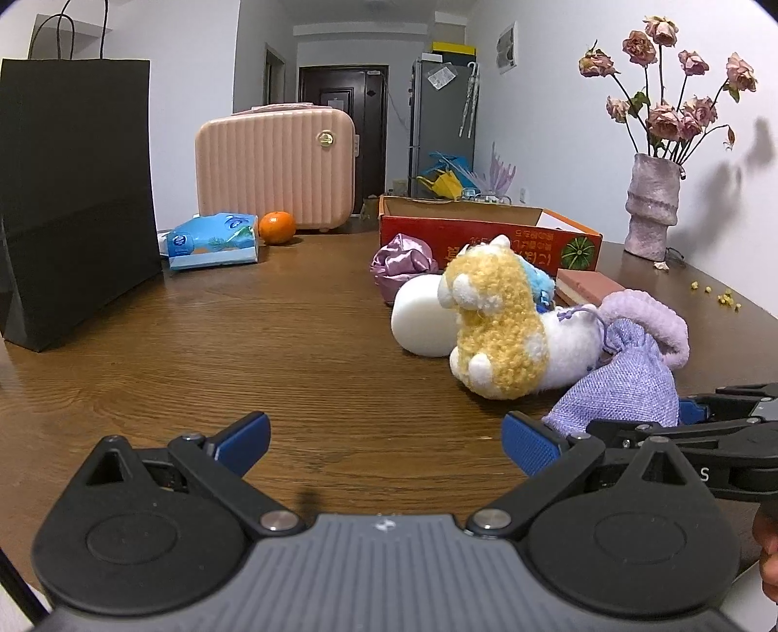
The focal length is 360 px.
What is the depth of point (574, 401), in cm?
20.8
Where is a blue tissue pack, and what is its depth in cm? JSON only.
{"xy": [222, 237], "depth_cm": 46.0}
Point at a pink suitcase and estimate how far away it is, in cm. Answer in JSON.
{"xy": [268, 159], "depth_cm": 57.9}
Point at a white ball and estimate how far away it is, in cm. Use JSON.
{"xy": [425, 327], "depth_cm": 27.6}
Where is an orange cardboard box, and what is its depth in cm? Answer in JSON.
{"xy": [549, 240], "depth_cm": 45.8}
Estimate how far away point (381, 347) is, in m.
0.299
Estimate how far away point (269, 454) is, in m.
0.189
